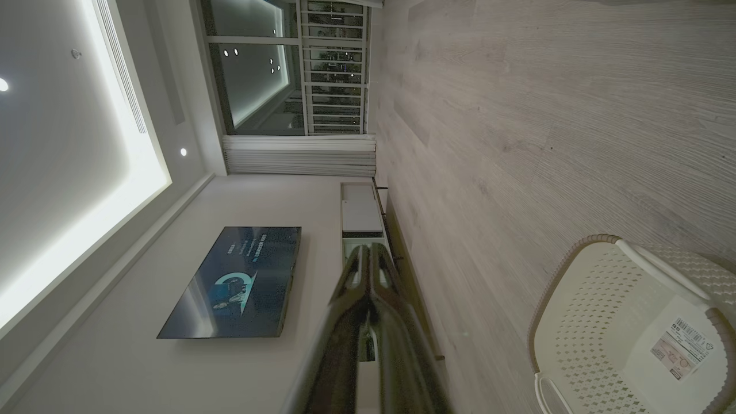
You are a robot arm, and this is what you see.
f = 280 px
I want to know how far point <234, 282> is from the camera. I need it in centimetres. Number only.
214.9
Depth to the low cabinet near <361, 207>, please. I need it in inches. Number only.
101.9
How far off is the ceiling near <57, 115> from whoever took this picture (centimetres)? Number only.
243.4
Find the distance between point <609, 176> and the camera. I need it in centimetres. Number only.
53.1
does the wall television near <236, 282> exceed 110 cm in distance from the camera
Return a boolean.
True
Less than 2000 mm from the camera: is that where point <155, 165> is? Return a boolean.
False
